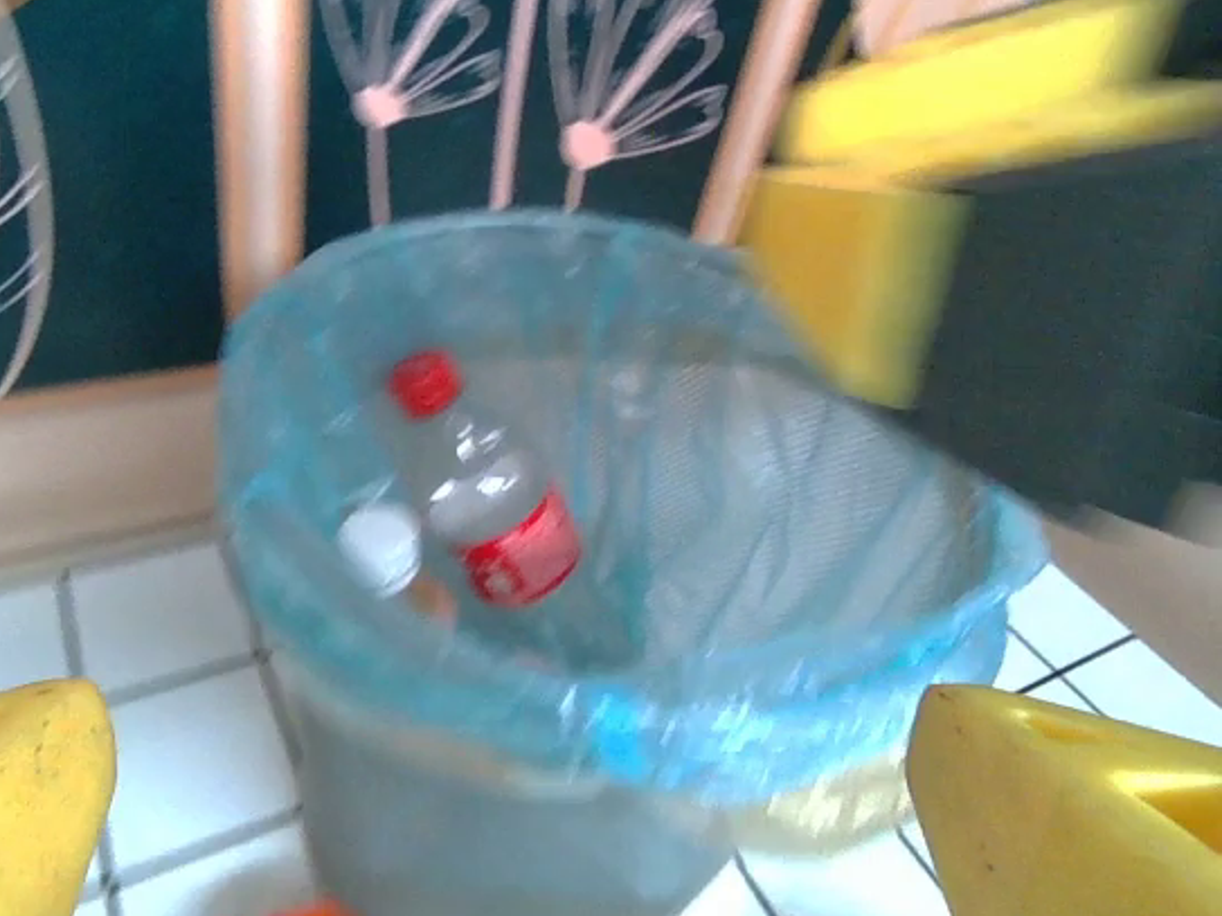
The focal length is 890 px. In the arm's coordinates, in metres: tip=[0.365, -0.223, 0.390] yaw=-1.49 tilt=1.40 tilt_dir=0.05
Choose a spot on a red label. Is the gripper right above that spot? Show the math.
Red label: pixel (523, 554)
Spot straight below the gripper: below the image
Offset right in the image ≈ 0.049 m
Offset up in the image ≈ 0.244 m
Image right, in the arm's axes = (cos(yaw), sin(yaw)) = (cos(-1.49), sin(-1.49)) = (0.081, -0.997)
Image up, in the arm's axes = (-sin(yaw), cos(yaw)) = (0.997, 0.081)
Move = offset right × image right + offset up × image up = 0.049 × (0.081, -0.997) + 0.244 × (0.997, 0.081) = (0.247, -0.029) m
Goal = tip + move = (0.365, -0.223) + (0.247, -0.029) = (0.612, -0.252) m
Distance to move = √(0.247² + (-0.029)²) = 0.249 m
Lined up (within 0.02 m)? 0.249 ≥ 0.02, so no
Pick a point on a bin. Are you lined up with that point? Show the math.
Bin: pixel (480, 779)
Spot straight below the gripper: below the image
Offset right in the image ≈ 0.021 m
Offset up in the image ≈ 0.089 m
Image right, in the arm's axes = (cos(yaw), sin(yaw)) = (cos(-1.49), sin(-1.49)) = (0.081, -0.997)
Image up, in the arm's axes = (-sin(yaw), cos(yaw)) = (0.997, 0.081)
Move = offset right × image right + offset up × image up = 0.021 × (0.081, -0.997) + 0.089 × (0.997, 0.081) = (0.090, -0.014) m
Goal = tip + move = (0.365, -0.223) + (0.090, -0.014) = (0.455, -0.237) m
Distance to move = √(0.090² + (-0.014)²) = 0.091 m
Lined up (within 0.02 m)? 0.091 ≥ 0.02, so no
